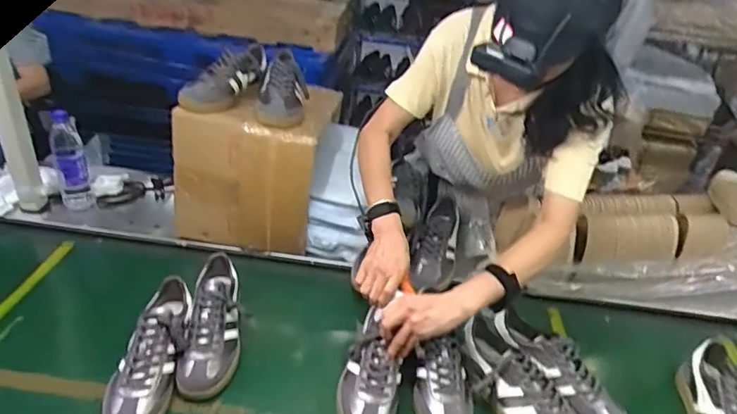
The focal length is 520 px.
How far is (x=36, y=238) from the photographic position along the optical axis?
3.666 feet

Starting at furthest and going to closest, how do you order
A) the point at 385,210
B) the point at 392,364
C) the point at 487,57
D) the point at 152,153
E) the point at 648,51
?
1. the point at 648,51
2. the point at 152,153
3. the point at 385,210
4. the point at 392,364
5. the point at 487,57

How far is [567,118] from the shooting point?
2.829 ft

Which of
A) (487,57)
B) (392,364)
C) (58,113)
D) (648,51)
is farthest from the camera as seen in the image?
(648,51)

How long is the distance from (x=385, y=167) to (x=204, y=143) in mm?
354

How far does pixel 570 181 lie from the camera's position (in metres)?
0.899

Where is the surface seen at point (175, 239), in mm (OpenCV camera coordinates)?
(-406, 67, 1091)

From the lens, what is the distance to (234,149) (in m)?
0.945

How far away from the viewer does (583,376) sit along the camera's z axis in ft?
2.823

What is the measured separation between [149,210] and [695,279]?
3.951 ft

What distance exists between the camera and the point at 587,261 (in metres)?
1.040

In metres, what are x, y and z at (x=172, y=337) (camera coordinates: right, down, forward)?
(-0.312, 0.209, 0.829)

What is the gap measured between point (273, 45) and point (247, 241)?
0.953m

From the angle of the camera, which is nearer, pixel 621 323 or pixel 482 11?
pixel 482 11

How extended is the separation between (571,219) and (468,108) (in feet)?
0.872

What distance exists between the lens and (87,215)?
117.9cm

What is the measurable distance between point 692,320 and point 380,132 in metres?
0.763

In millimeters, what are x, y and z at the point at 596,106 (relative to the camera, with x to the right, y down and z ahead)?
(379, -167, 863)

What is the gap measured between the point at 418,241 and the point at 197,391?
50.5 centimetres

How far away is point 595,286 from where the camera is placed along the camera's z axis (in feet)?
3.504

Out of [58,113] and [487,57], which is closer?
[487,57]

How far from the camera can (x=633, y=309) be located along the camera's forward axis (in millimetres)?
1099

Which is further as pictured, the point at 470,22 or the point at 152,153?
the point at 152,153
